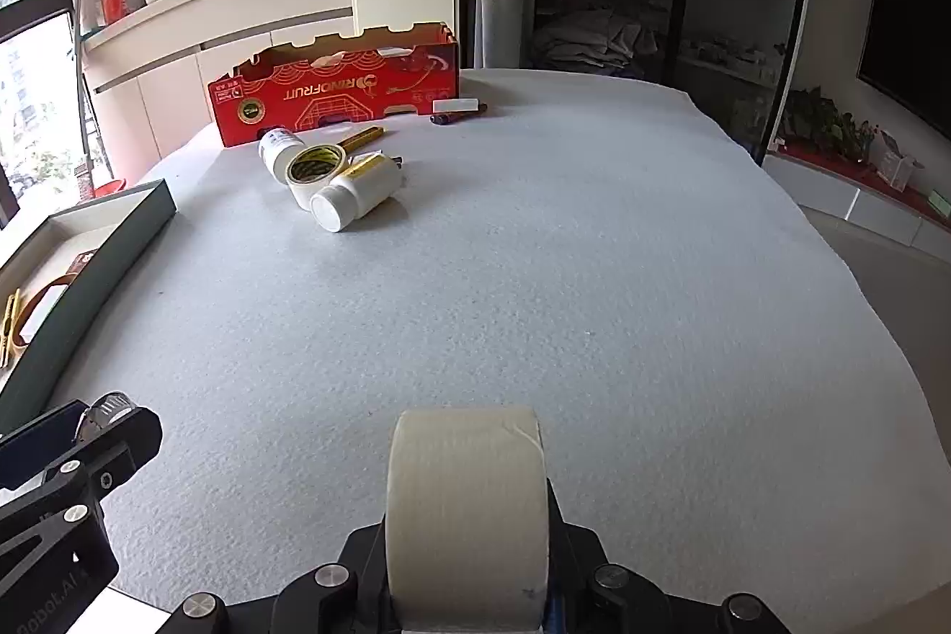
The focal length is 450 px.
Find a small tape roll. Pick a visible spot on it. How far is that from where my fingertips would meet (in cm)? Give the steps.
Where the fingertips would meet: at (477, 500), depth ≈ 12.9 cm
Small tape roll: at (467, 514), depth ≈ 7.5 cm
Forward = object depth − fingertip depth = 7.5 − 12.9 = -5.4 cm
Right of the fingertips ≈ -0.2 cm
Down from the fingertips ≈ -1.3 cm
Total distance = √(forward² + right² + down²) = √((-5.4)² + (-0.2)² + (-1.3)²) = 5.6 cm
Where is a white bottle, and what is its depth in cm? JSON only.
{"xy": [374, 176], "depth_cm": 27.7}
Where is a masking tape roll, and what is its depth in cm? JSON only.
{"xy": [315, 166], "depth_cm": 30.7}
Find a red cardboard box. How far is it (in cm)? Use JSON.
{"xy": [382, 72], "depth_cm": 39.4}
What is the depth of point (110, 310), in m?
0.243
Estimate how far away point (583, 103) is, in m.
0.484
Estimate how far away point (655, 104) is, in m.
0.512
